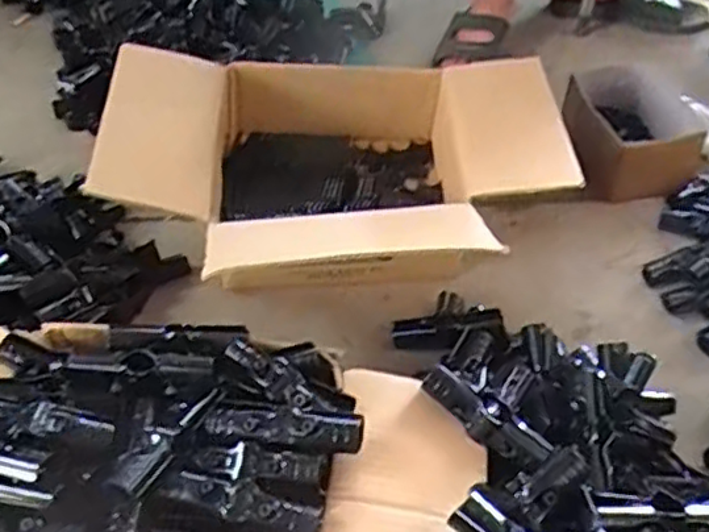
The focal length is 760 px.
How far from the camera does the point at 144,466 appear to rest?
603mm

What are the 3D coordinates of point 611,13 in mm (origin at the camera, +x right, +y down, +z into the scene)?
(478, -469, 1409)

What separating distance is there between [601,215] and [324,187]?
0.40 meters

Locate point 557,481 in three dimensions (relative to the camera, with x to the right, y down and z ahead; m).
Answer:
(0.159, 0.169, 0.596)

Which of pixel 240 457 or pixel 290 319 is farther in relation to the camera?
pixel 290 319

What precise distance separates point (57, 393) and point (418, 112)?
0.65m

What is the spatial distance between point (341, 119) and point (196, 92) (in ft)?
0.85

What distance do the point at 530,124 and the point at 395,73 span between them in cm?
20.9

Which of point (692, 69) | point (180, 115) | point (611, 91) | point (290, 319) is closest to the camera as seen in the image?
point (180, 115)

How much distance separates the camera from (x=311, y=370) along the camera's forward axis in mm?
722

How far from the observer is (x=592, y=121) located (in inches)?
42.75

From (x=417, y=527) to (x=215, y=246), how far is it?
0.36 m

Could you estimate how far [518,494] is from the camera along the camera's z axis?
58.8 centimetres

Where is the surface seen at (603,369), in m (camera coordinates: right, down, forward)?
(0.248, 0.103, 0.754)

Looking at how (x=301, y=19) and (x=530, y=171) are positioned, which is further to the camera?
(x=301, y=19)

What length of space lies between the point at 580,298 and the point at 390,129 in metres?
0.37

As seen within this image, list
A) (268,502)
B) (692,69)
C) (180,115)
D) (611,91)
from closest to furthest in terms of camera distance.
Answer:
1. (268,502)
2. (180,115)
3. (611,91)
4. (692,69)

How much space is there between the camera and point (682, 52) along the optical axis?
4.545 ft

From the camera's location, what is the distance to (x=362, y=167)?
1118 millimetres

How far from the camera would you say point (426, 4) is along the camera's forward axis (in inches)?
64.17

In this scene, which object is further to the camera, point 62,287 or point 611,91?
point 611,91

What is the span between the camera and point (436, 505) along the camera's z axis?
0.64m

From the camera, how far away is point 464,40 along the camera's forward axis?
51.57 inches
